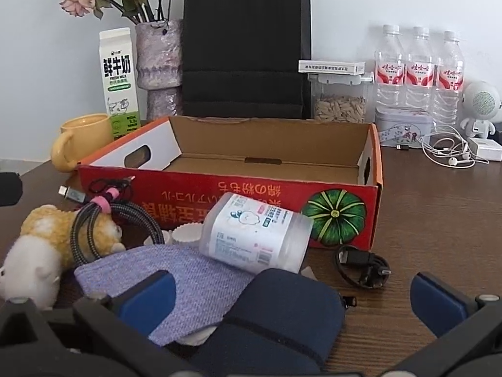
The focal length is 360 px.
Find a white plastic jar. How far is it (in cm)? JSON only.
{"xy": [257, 232], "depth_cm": 27.5}
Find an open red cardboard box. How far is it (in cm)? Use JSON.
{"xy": [374, 161], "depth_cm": 37.2}
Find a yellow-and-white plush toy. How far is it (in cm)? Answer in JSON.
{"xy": [46, 247], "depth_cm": 25.3}
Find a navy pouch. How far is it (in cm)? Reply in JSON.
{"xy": [274, 325], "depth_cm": 21.0}
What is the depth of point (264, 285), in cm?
24.3
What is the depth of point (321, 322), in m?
0.221
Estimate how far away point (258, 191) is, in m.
0.325
